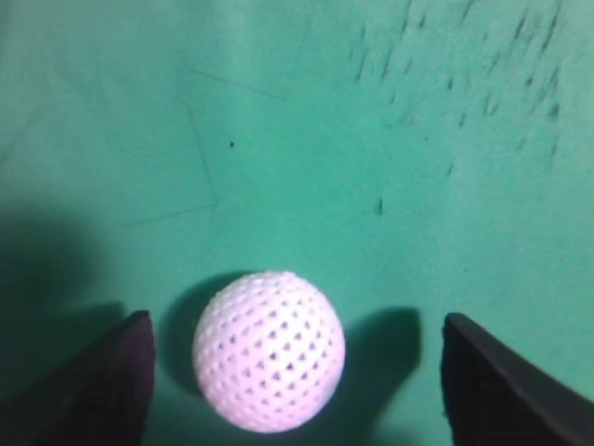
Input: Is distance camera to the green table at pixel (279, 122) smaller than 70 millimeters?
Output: No.
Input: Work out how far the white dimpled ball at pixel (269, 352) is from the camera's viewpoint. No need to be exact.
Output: 116 millimeters.
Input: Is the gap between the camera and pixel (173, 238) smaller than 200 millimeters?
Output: Yes.
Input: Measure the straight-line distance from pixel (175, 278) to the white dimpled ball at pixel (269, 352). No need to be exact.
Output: 49 millimeters.
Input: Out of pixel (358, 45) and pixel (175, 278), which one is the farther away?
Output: Pixel (175, 278).
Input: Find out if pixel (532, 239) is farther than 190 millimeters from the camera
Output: No.
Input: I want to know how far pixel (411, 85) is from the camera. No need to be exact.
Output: 128 millimeters.
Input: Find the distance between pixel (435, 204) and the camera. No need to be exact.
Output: 134 millimeters.
